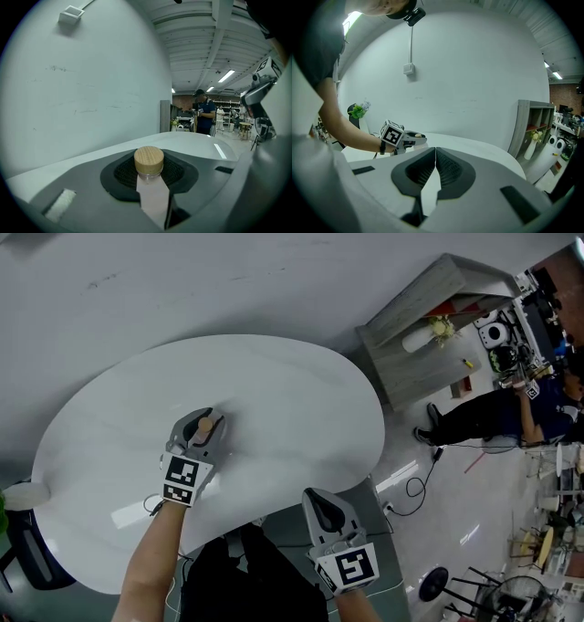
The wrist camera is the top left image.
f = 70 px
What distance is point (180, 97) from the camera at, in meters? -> about 4.648 m
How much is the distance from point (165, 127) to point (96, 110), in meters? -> about 0.808 m
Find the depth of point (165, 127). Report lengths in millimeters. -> about 887 mm
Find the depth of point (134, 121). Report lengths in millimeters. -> about 468 mm
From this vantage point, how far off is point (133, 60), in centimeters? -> about 40.9 cm
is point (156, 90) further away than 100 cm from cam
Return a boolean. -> false
